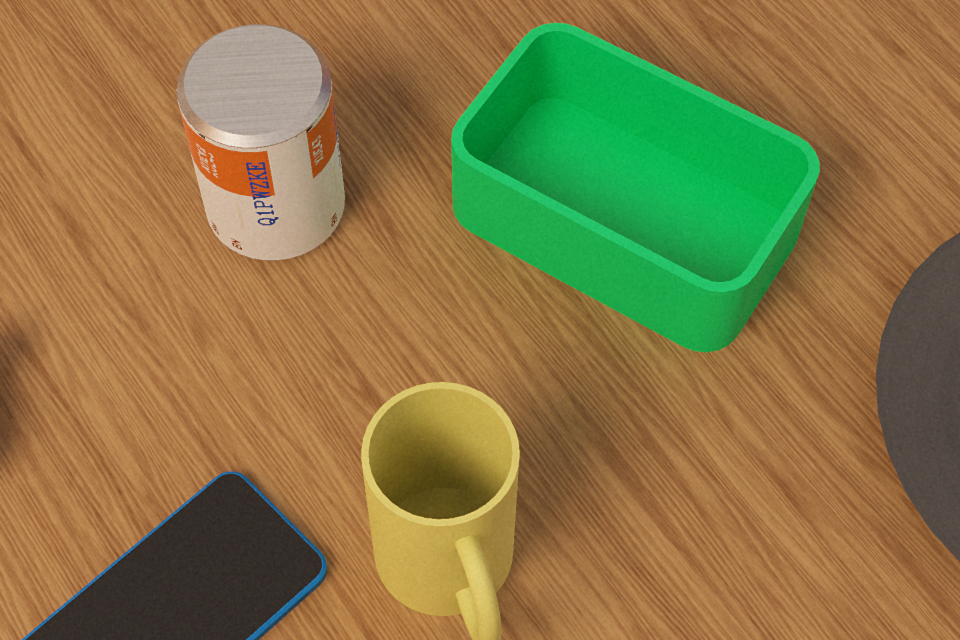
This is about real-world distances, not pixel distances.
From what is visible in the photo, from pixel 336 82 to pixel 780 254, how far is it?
268 mm

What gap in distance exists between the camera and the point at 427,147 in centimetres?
90.7

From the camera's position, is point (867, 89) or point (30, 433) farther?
point (867, 89)

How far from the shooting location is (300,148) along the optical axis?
79.1 centimetres

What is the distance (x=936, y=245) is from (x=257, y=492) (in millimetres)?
379

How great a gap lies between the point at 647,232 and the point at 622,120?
69 millimetres

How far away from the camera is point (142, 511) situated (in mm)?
801

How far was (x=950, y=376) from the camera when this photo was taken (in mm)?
830

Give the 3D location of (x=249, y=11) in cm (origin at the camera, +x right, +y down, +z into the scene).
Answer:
(-13.3, -17.7, 95.3)

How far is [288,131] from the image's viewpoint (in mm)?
779

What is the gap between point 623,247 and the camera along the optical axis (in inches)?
31.69

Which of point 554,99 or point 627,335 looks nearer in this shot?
point 627,335

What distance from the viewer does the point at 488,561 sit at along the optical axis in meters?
0.73

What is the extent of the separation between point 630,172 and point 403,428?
23.7 cm

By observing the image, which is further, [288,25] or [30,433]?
[288,25]

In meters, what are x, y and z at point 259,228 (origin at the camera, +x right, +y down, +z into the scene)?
(-0.112, -0.046, 0.839)

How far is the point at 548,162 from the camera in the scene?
899mm
